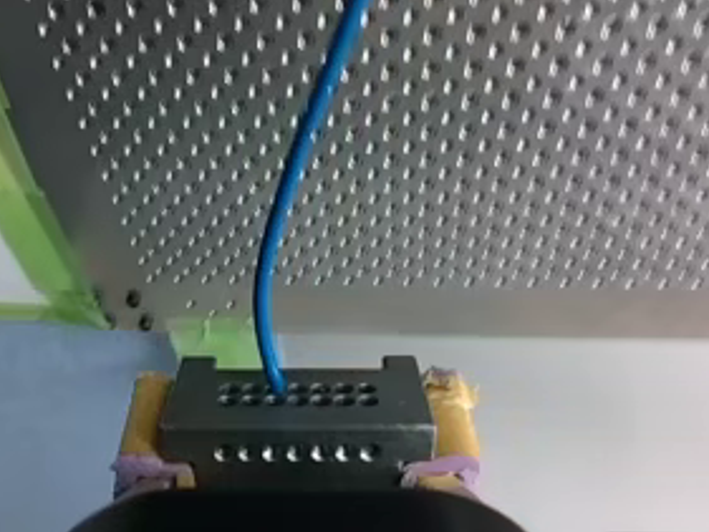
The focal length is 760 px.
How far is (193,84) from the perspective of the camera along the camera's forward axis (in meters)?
0.396

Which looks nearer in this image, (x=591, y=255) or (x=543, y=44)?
(x=543, y=44)

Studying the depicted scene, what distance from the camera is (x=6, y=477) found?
0.752 meters

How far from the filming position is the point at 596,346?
57.0 cm

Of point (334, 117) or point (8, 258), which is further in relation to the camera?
point (8, 258)

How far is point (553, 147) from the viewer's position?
41.2 centimetres

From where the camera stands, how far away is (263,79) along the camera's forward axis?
1.286ft

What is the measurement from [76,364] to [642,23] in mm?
455

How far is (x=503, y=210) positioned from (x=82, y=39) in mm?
250

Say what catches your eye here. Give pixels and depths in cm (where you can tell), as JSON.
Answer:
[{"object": "metal tabletop", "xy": [538, 132], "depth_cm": 40.7}, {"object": "cable", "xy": [296, 180]}]

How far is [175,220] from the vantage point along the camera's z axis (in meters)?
0.474

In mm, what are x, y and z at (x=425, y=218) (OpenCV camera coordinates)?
(42, -29, 465)

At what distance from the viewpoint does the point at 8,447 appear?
0.698 metres

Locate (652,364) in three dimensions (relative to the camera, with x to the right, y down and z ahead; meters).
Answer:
(0.220, 0.073, 0.584)

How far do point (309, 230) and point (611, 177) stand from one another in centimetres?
17.6

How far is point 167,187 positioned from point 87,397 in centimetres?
25.5

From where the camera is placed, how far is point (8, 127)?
411mm
